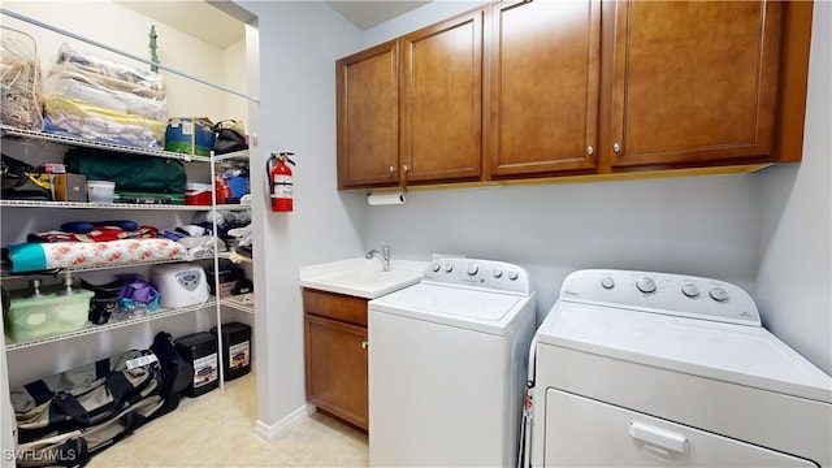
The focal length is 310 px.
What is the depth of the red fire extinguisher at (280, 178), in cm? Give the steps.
Edge pixels: (281, 152), (280, 212)
Real size ≈ 31.3 cm
Size in the image = √((281 - 280)² + (212 - 152)²) = 60 px
Distance from the camera = focal length · real size / size in the image = 310 · 31.3 / 60 = 161.7 cm
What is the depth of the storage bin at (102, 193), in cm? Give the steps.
Edge pixels: (87, 191), (114, 191)
Real size ≈ 15.7 cm
Size in the image = 114 - 87 = 27 px
Distance from the camera = focal length · real size / size in the image = 310 · 15.7 / 27 = 180.3 cm
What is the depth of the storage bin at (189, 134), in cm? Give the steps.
Edge pixels: (164, 137), (215, 137)
Real size ≈ 35.1 cm
Size in the image = 215 - 164 = 51 px
Distance from the camera = focal length · real size / size in the image = 310 · 35.1 / 51 = 213.4 cm
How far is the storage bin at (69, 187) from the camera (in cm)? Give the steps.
Edge pixels: (52, 187), (87, 187)
Real size ≈ 18.5 cm
Size in the image = 87 - 52 = 35 px
Distance from the camera = focal length · real size / size in the image = 310 · 18.5 / 35 = 163.9 cm
